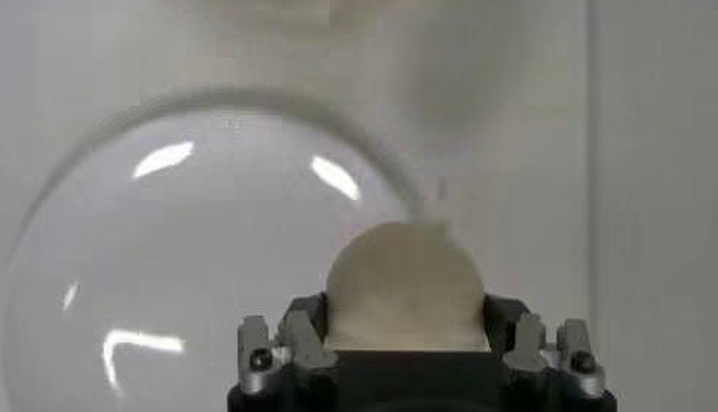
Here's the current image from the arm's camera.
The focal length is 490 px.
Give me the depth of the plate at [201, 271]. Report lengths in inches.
Around 16 inches

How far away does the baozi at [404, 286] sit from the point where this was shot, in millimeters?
Around 209 millimeters

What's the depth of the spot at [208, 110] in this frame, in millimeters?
Around 396 millimeters

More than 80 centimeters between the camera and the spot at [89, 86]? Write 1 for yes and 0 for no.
0

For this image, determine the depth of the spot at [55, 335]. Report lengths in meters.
Around 0.37 meters

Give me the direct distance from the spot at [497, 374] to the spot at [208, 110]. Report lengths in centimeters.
Around 32 centimeters

